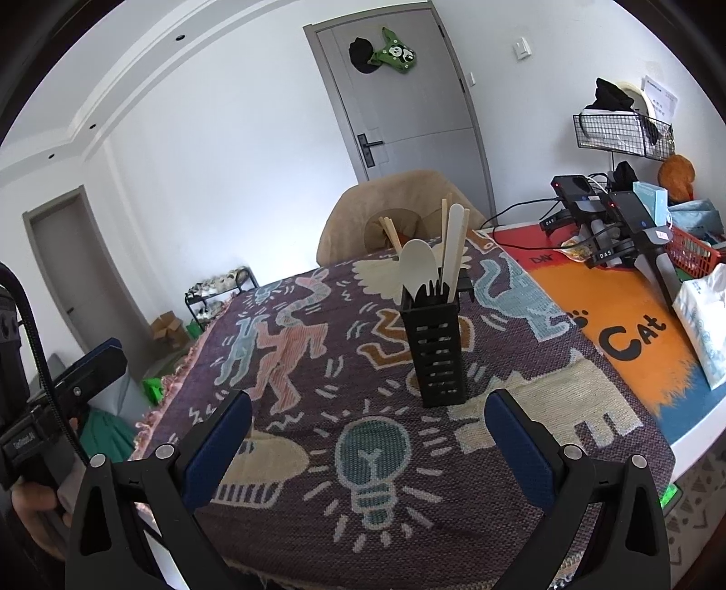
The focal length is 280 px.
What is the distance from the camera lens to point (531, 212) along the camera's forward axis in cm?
116.9

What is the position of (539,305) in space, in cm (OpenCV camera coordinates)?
(24.0, -1.0, 33.7)

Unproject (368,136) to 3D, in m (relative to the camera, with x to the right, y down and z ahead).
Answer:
(0.005, -1.095, 1.500)

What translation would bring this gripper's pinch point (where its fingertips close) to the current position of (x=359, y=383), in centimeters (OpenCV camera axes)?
(-1.1, 5.0, 20.7)

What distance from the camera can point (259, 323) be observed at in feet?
1.831

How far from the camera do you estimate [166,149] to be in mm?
1443

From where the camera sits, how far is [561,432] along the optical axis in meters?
0.192

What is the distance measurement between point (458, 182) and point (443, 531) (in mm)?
1880

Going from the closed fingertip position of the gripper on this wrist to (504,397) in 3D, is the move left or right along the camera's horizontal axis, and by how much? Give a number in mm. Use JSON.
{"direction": "right", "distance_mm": 52}

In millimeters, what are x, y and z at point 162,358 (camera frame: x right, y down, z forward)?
(-2146, 483, 2323)

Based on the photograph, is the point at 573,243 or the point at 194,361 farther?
the point at 194,361

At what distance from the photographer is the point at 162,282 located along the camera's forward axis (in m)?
2.075

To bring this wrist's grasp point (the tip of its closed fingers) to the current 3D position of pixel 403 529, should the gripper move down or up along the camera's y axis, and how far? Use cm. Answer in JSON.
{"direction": "down", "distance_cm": 13.9}

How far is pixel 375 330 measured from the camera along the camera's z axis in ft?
1.361

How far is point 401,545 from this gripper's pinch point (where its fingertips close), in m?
0.154

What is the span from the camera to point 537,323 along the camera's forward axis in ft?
1.032

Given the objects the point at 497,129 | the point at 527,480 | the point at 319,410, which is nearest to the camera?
the point at 527,480

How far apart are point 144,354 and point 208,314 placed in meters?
0.987

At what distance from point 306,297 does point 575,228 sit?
635 mm

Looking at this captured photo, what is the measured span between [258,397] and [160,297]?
8.508 feet

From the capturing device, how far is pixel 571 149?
0.650 m

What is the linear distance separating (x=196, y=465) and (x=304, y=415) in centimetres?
26.5

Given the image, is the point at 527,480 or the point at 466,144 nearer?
the point at 527,480

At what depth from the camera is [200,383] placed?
1.418 ft

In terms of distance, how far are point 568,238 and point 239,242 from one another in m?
2.019

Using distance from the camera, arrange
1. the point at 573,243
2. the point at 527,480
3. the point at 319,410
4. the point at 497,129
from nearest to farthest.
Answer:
the point at 527,480 < the point at 319,410 < the point at 573,243 < the point at 497,129

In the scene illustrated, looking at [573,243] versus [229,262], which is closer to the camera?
[573,243]
